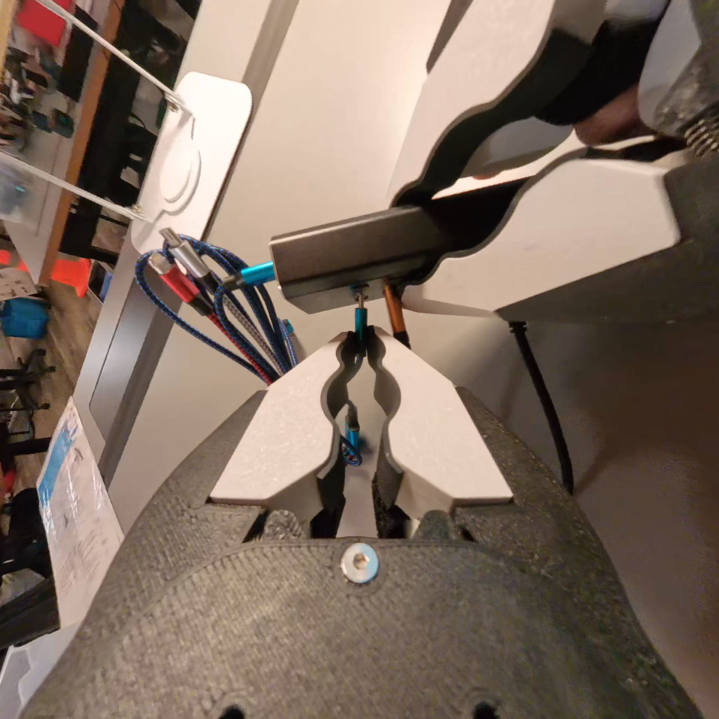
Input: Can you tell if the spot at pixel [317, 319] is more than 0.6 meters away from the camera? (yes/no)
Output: No
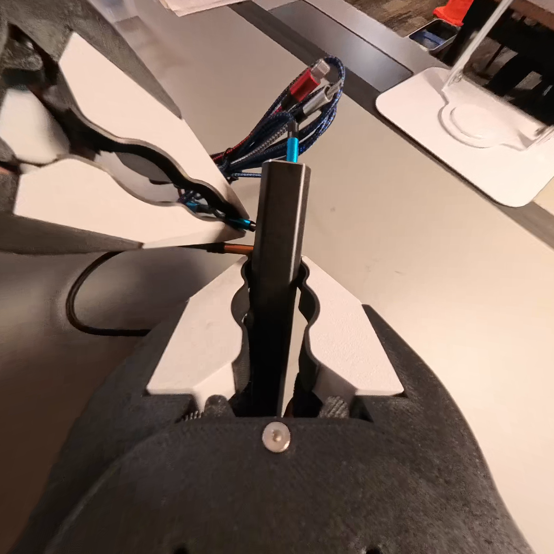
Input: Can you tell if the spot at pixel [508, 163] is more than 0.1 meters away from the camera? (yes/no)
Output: Yes
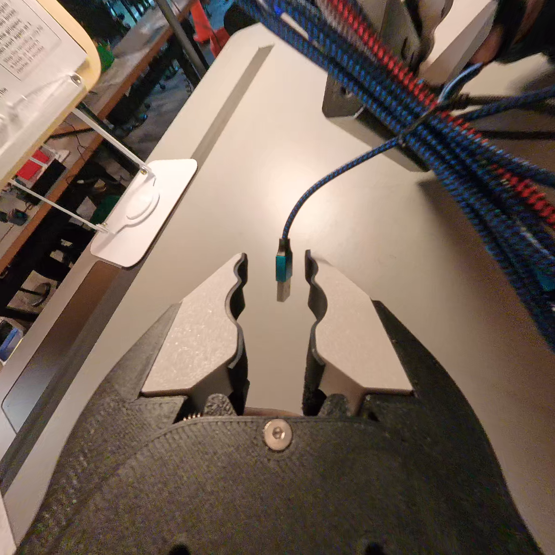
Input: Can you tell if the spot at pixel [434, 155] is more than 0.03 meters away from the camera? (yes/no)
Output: Yes
